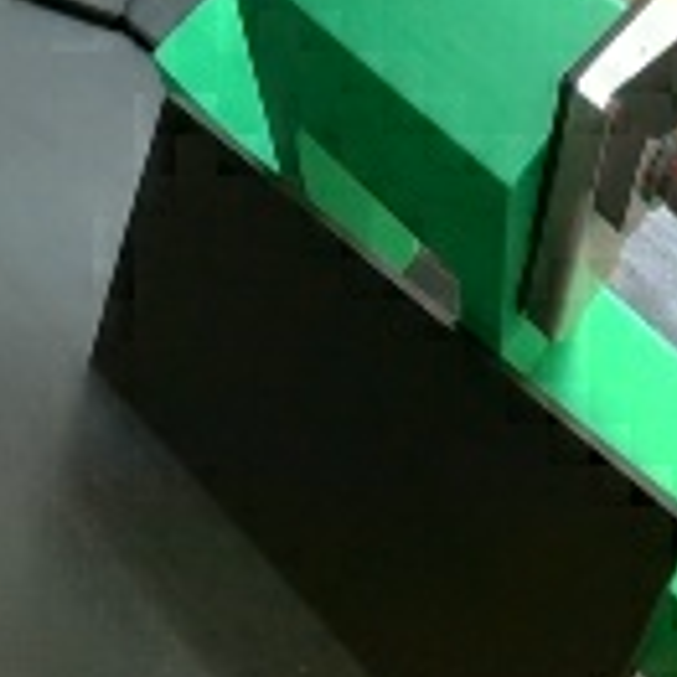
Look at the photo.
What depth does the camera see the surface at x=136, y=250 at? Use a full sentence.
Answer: The estimated depth of the surface at x=136, y=250 from the camera is 0.175 m.
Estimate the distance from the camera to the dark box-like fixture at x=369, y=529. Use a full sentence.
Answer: Along the camera's viewing axis, the dark box-like fixture at x=369, y=529 is 0.146 m out.
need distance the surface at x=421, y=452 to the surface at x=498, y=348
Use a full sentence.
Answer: The actual distance between the surface at x=421, y=452 and the surface at x=498, y=348 is close to 0.019 m.
